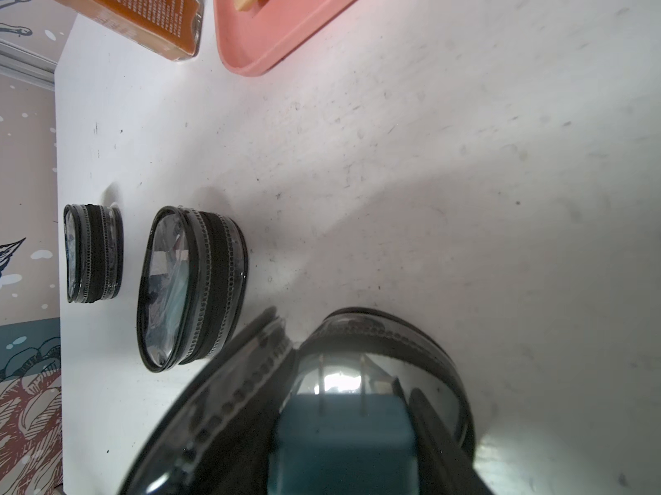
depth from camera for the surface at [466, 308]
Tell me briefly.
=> That's 10.7 centimeters.
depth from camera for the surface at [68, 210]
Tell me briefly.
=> That's 32.0 centimeters.
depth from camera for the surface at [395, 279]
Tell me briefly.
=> That's 12.4 centimeters.
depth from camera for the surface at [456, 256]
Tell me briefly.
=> That's 10.9 centimeters.
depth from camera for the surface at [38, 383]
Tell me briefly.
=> That's 51.6 centimeters.
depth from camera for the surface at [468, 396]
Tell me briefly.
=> That's 10.6 centimeters.
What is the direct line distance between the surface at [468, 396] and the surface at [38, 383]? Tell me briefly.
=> The distance is about 71.9 centimeters.
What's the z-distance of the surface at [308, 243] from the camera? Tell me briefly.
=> 15.6 centimeters, roughly.
